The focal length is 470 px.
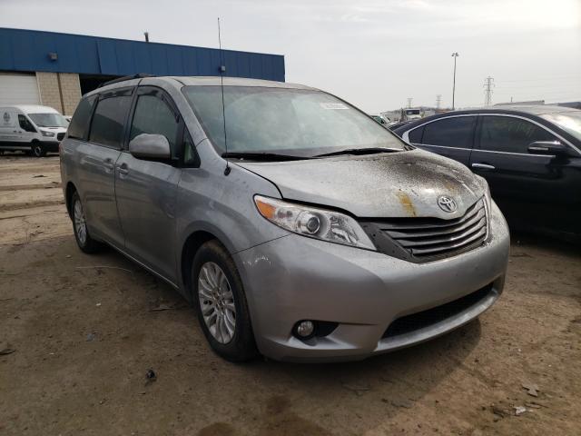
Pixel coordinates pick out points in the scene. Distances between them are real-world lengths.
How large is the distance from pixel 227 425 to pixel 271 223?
1006 millimetres

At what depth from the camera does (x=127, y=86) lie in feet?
13.6

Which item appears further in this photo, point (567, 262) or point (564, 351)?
point (567, 262)

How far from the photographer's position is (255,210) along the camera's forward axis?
96.3 inches

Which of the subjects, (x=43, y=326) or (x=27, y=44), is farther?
(x=27, y=44)

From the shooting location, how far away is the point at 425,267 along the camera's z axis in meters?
2.35

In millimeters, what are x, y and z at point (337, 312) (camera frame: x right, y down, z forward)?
(227, 455, 2266)

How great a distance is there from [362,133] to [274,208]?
4.79 ft

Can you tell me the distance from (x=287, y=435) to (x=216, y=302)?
92cm

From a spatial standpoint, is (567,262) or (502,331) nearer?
(502,331)

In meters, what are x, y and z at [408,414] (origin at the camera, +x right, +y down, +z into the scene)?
(0.58, 0.97, 2.29)

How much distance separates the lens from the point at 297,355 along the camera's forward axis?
2371 mm

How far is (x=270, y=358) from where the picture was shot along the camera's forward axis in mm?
2570

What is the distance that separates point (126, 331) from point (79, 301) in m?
0.84

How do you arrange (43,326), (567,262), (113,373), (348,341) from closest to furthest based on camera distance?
(348,341)
(113,373)
(43,326)
(567,262)

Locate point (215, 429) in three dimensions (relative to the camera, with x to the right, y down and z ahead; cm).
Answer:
(-36, 102, 225)

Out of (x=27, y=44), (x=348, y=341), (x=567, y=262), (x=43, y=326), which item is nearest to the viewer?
(x=348, y=341)

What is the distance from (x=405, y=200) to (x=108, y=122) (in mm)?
3062

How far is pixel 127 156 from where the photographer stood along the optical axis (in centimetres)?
377

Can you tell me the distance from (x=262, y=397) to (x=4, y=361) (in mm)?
1726

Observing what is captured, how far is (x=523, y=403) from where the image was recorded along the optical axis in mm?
2354

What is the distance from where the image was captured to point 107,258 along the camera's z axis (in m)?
4.98

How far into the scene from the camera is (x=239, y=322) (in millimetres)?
2547
